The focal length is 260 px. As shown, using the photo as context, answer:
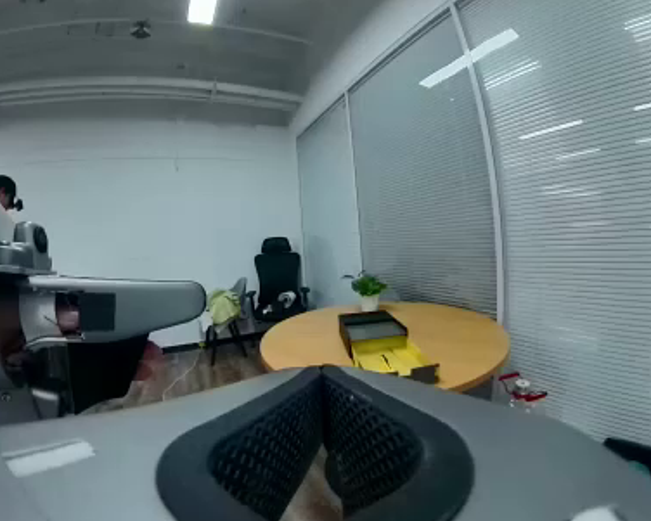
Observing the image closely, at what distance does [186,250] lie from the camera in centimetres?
257.6

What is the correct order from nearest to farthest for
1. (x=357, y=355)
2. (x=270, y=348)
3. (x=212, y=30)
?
(x=357, y=355), (x=270, y=348), (x=212, y=30)

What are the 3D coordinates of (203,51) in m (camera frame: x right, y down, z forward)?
(-1.316, -2.205, 2.112)

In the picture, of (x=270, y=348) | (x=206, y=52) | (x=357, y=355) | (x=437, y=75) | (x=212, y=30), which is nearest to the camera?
(x=357, y=355)

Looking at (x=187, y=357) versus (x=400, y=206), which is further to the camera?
(x=187, y=357)

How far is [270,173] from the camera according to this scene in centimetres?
295.0

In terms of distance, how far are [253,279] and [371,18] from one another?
277.9 centimetres

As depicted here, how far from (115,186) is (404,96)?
2787 millimetres

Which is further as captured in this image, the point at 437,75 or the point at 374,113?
the point at 374,113

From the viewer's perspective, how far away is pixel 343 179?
2113 mm

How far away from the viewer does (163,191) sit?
241.9 cm

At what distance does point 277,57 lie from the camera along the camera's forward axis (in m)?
2.410

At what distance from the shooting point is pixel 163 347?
8.264ft

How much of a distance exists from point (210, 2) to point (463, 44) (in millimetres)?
1725

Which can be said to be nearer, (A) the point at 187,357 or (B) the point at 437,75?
(B) the point at 437,75

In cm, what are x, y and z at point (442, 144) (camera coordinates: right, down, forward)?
(64.6, -62.5, 127.3)

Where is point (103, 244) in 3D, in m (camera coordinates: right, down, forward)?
(-2.236, -0.106, 2.156)

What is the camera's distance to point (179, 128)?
243.1cm

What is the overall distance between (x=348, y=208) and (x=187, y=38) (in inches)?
93.42

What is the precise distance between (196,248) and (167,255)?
317mm

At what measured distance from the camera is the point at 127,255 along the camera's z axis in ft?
7.509

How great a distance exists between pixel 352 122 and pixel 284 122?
1.460 metres

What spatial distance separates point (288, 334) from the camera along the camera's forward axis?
42.95 inches
